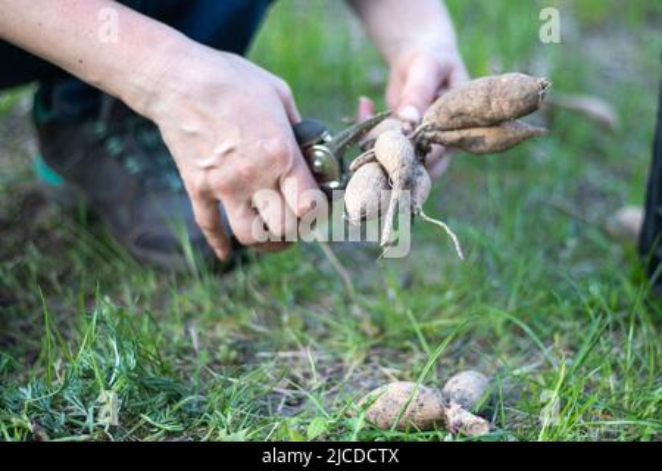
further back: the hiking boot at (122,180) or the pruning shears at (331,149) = hiking boot
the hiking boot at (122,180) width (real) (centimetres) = 10
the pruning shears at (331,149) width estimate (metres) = 0.06
